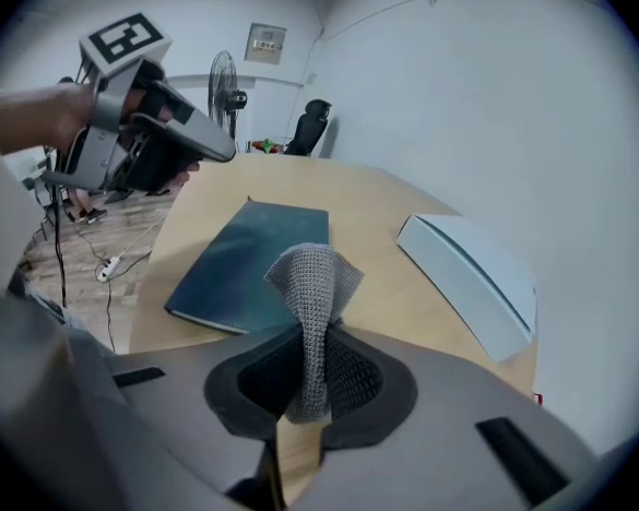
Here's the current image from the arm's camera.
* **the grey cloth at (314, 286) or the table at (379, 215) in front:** The grey cloth.
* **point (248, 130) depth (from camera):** 1.829 m.
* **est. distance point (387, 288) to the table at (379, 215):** 0.218 m.
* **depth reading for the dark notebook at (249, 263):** 0.167 m.
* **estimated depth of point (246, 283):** 0.149 m.
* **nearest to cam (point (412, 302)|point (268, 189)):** Point (412, 302).
